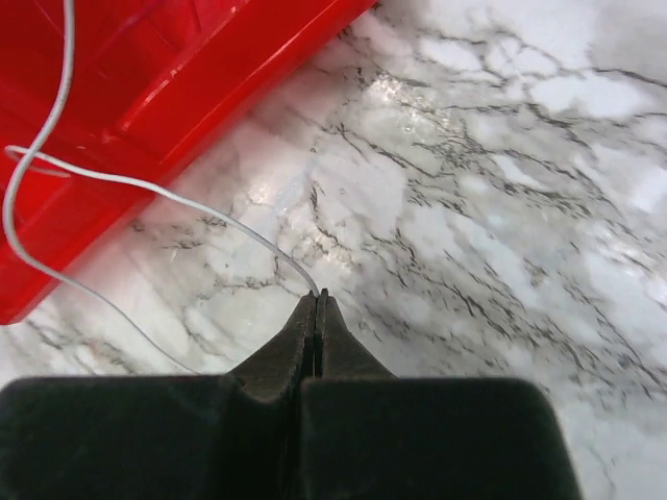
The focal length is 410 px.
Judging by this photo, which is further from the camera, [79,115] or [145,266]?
[145,266]

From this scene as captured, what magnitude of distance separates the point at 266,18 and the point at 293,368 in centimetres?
10.8

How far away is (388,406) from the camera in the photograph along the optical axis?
0.033 m

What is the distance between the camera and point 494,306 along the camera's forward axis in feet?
0.508

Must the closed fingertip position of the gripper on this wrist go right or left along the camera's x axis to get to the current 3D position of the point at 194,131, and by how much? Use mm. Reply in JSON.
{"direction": "left", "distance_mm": 46}

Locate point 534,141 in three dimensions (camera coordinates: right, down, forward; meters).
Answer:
(0.070, -0.039, 0.143)

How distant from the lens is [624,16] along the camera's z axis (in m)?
0.129

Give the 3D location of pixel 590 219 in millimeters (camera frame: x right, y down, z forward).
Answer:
(88, -11, 140)

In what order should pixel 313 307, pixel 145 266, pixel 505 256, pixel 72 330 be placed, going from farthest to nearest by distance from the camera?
pixel 72 330 > pixel 145 266 > pixel 505 256 > pixel 313 307

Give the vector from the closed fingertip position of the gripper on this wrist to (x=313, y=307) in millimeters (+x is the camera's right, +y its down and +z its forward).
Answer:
(-1, -2, -19)

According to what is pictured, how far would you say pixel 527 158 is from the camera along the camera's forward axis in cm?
14.4

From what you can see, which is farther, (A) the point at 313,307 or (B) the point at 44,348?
(B) the point at 44,348

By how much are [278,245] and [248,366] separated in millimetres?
101

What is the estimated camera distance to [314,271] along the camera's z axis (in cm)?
17.8

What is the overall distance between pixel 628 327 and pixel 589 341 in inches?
0.52

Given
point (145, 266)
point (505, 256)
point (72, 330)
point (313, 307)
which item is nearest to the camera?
point (313, 307)

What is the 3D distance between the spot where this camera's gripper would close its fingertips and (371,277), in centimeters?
3.1

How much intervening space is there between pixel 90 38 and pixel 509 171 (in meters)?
0.185

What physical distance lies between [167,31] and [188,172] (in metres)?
0.062

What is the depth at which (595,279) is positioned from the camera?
0.142 metres

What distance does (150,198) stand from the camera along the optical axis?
0.171 meters

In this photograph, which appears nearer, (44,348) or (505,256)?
(505,256)

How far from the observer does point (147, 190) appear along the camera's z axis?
16.5 cm

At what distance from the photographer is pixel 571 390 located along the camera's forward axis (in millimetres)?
149

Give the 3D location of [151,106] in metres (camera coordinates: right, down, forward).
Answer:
(-0.065, -0.051, 0.142)

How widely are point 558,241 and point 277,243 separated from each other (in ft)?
0.366

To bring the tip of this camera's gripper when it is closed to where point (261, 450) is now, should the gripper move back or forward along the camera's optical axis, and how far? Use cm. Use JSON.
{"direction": "back", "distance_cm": 9.8}
